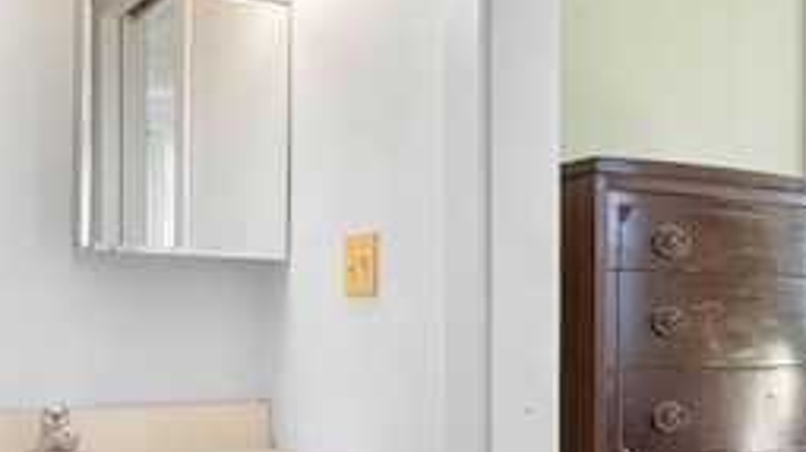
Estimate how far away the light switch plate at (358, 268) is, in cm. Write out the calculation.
Edge pixels: (360, 232), (360, 298)
Actual size ≈ 13.3 cm
Apparent size = 298 - 232 = 66 px
Focal length ≈ 940 px
Distance = focal length × actual size / apparent size = 940 × 13.3 / 66 = 189.4 cm
